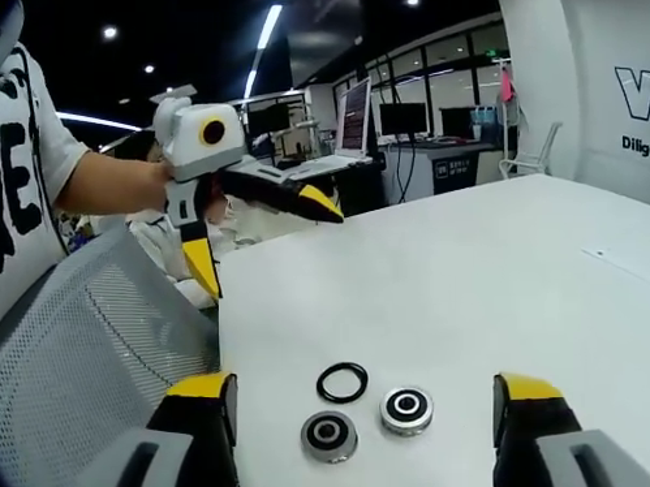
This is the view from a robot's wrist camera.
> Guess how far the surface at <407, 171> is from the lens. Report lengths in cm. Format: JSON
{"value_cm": 214}
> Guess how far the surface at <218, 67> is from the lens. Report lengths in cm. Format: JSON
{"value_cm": 351}
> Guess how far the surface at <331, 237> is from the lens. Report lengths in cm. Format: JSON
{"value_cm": 57}
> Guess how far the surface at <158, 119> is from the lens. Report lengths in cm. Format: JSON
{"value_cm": 21}
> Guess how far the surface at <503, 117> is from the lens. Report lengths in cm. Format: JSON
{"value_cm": 188}
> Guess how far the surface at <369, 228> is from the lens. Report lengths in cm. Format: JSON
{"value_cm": 57}
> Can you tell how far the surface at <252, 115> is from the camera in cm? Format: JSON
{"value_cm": 320}
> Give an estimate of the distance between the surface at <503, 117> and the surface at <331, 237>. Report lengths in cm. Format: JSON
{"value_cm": 230}
